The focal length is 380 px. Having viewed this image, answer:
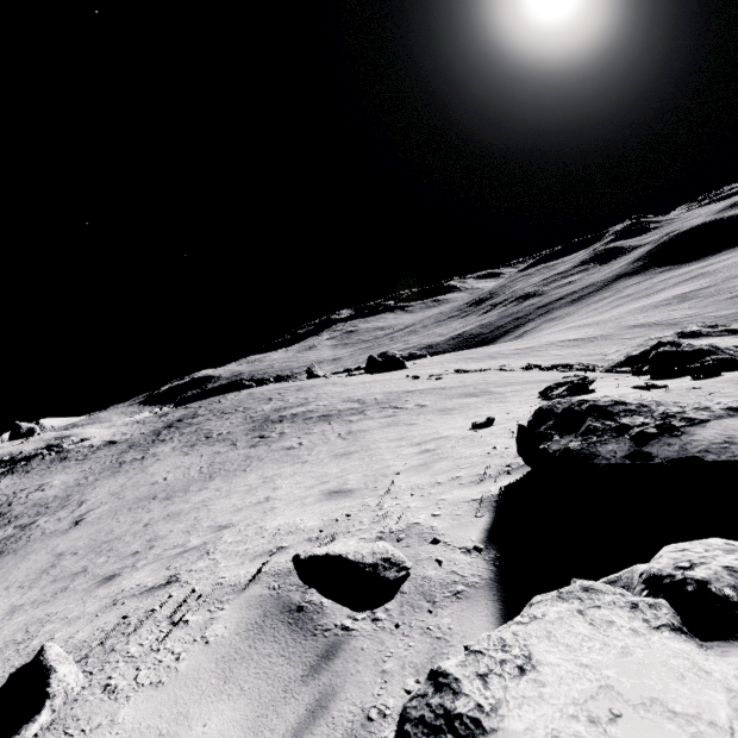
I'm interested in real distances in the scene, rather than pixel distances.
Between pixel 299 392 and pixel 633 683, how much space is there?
38049mm

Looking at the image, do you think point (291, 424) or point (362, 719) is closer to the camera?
point (362, 719)

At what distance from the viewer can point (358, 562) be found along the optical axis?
6.58 feet

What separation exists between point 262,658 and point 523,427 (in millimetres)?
2900

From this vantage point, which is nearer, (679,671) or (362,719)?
(679,671)

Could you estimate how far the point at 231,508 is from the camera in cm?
859

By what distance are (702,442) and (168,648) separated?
11.8ft

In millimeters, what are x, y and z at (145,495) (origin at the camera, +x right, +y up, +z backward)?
(-8878, -5078, -15190)

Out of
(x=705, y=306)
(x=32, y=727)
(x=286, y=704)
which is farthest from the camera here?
(x=705, y=306)

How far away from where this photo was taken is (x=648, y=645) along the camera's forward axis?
928mm

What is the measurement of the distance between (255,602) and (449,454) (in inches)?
167

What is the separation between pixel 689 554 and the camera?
121 cm

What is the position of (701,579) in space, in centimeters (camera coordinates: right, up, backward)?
(95, -60, -108)

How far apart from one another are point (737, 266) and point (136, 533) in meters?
105

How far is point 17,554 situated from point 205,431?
59.5 ft

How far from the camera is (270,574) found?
324cm

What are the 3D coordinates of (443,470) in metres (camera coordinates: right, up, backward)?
(1.07, -1.48, -5.48)

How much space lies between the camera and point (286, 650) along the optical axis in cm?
229

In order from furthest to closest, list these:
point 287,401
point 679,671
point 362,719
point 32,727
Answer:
point 287,401
point 32,727
point 362,719
point 679,671

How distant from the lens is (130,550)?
8.26 m

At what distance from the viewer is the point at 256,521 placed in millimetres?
6438

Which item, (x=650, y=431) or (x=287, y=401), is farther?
(x=287, y=401)

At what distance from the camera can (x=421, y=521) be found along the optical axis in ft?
11.2
